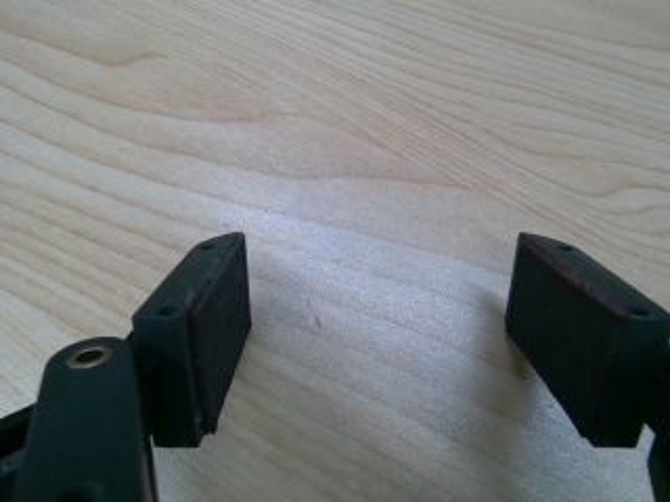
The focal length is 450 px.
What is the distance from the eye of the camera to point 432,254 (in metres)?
0.114

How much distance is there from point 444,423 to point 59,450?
7.3 centimetres

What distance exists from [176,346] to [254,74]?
11.0 centimetres

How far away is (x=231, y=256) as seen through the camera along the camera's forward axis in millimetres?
81

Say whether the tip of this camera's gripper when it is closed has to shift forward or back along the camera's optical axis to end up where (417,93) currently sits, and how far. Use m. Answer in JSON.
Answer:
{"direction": "forward", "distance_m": 0.032}

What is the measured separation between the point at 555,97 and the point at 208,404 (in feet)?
0.446

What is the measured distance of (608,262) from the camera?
0.113 m

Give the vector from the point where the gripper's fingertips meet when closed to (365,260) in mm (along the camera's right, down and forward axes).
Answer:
(-2, -1, 4)

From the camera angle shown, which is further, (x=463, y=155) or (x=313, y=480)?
(x=463, y=155)

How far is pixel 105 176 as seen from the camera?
12.7 cm

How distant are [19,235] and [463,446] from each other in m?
0.121

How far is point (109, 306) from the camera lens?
10.8 cm

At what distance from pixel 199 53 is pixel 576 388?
14.6cm

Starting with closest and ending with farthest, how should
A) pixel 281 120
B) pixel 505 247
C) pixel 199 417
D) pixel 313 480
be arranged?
pixel 199 417 < pixel 313 480 < pixel 505 247 < pixel 281 120

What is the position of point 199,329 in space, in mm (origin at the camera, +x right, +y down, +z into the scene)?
(-19, 11, 65)

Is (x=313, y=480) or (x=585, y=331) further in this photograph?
(x=313, y=480)

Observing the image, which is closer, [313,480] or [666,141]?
[313,480]

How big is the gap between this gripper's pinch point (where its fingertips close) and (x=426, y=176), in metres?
0.033

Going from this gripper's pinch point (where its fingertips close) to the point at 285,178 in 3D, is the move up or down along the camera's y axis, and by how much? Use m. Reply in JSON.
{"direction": "up", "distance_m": 0.024}

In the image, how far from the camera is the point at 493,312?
107mm

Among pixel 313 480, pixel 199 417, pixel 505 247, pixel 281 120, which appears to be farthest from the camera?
pixel 281 120

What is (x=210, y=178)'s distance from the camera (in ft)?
0.414

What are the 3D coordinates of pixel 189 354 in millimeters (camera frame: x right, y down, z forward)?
(-20, 15, 63)

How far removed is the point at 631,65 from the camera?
0.488 ft

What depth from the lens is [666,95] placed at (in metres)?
0.142

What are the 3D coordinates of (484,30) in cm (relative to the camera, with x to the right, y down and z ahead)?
(5.3, -7.8, 15.8)
